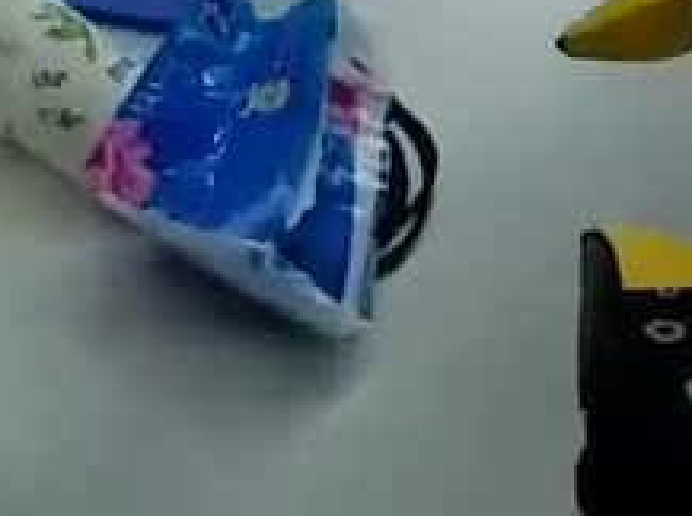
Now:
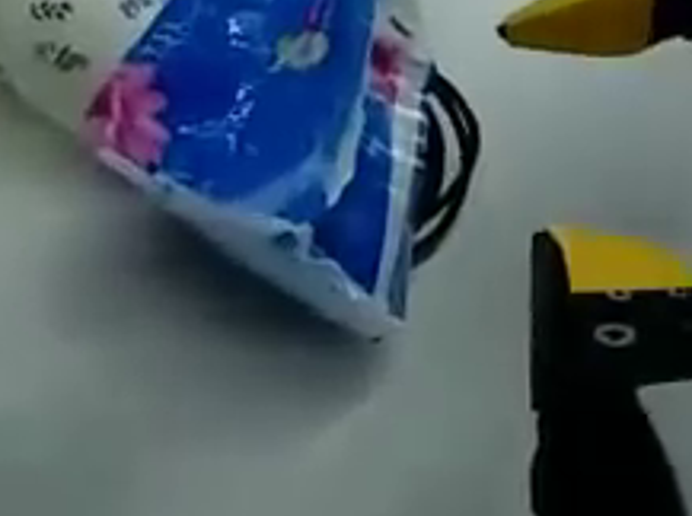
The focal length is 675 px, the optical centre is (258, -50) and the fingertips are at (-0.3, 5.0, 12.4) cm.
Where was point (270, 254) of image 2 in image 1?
[248, 272]
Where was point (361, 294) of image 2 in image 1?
[329, 300]
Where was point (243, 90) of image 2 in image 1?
[219, 134]
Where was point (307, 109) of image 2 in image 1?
[273, 147]
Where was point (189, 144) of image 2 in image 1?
[174, 184]
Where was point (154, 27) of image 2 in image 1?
[138, 86]
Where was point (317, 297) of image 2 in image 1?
[291, 306]
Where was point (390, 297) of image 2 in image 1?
[358, 302]
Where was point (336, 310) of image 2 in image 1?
[308, 315]
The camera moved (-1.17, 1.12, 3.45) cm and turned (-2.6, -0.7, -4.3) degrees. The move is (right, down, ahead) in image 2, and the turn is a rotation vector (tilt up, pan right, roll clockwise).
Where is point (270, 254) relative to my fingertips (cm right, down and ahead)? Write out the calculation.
In image 1: (248, 272)
Lens distortion: too large to triangulate
Estimated depth ≈ 15.5 cm
Right of the camera ≈ 0.3 cm
Down from the camera ≈ 7.5 cm
Offset = (right, down, depth) - fingertips = (0.3, 7.5, 15.5) - (-0.3, 5.0, 12.4) = (0.6, 2.5, 3.1) cm
Between the fingers? no
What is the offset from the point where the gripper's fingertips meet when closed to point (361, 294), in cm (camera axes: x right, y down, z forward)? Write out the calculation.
In image 1: (329, 300)
Lens distortion: too large to triangulate
Estimated depth ≈ 16.3 cm
Right of the camera ≈ 2.8 cm
Down from the camera ≈ 9.3 cm
Offset = (right, down, depth) - fingertips = (2.8, 9.3, 16.3) - (-0.3, 5.0, 12.4) = (3.1, 4.3, 3.9) cm
Between the fingers? no
